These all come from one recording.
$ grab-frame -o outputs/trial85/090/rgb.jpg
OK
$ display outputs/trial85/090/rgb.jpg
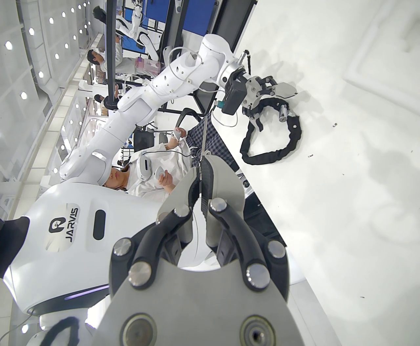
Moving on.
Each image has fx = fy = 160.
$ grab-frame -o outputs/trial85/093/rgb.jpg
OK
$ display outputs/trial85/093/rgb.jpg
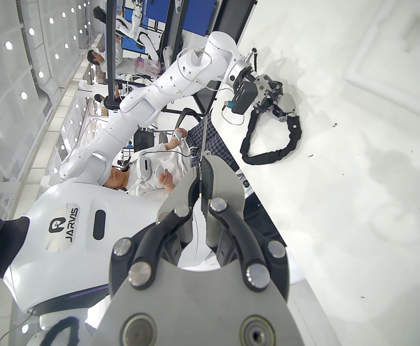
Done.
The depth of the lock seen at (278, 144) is 0.45 m.
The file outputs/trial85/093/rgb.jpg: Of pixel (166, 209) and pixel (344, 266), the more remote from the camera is pixel (344, 266).
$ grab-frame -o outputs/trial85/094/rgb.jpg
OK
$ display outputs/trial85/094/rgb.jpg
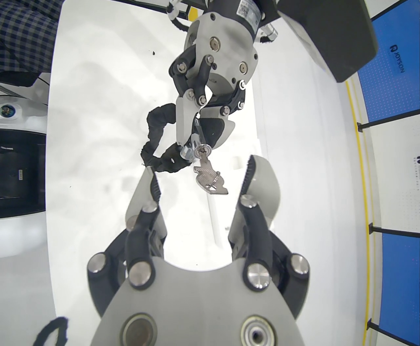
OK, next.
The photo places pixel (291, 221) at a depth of 1.44 m.
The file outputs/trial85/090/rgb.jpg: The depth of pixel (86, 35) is 5.10 m.
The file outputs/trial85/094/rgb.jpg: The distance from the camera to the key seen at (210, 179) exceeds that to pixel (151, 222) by 0.06 m.
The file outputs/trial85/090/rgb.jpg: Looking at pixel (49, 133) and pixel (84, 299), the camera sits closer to pixel (84, 299).
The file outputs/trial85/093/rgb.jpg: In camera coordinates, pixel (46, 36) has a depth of 3.61 m.
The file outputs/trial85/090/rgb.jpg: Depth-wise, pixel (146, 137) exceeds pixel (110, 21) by 2.10 m.
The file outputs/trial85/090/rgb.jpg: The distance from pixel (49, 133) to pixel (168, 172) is 4.96 m.
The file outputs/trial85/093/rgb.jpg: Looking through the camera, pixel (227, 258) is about 0.08 m away.
